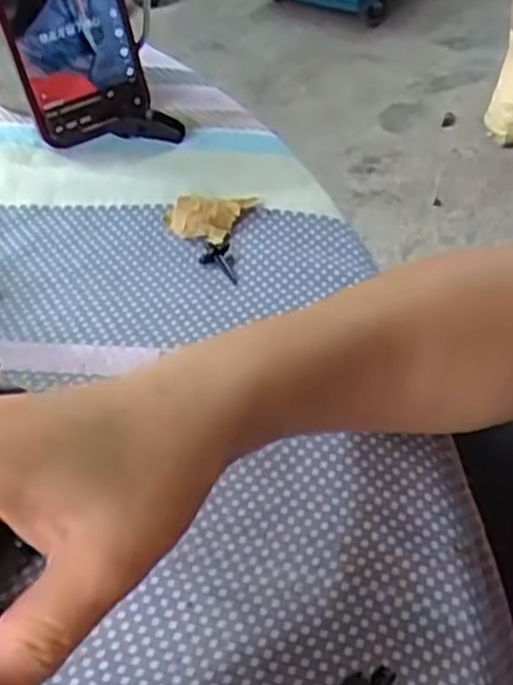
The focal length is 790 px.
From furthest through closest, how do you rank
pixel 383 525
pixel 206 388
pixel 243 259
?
pixel 243 259
pixel 383 525
pixel 206 388

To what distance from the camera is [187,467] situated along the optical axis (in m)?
0.222

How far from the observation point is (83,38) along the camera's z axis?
0.493 metres

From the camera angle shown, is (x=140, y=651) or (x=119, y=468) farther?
(x=140, y=651)

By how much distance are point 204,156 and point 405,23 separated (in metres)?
2.016

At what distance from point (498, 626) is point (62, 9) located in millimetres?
414

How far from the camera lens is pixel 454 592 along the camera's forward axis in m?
0.288

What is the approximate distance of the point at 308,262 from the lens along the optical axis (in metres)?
0.416

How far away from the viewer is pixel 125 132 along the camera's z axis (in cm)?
50.9

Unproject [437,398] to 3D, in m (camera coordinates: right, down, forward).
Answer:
(0.072, 0.022, 0.311)

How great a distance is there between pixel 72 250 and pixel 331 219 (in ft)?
0.469

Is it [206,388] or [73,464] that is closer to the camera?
[73,464]

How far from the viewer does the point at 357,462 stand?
329 mm

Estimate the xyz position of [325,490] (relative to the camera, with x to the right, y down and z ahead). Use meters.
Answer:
(0.028, 0.061, 0.322)

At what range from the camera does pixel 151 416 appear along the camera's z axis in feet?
0.728

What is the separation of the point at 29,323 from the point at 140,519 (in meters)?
0.215

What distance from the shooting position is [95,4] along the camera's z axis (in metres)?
0.488

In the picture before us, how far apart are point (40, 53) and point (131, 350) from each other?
0.707 feet

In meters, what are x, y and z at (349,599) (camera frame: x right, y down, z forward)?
(0.035, 0.096, 0.290)

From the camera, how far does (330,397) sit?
0.281 m

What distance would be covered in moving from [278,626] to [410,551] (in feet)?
0.193

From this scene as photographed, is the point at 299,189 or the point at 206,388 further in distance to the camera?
the point at 299,189

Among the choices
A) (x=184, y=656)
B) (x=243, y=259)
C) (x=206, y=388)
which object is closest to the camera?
(x=206, y=388)
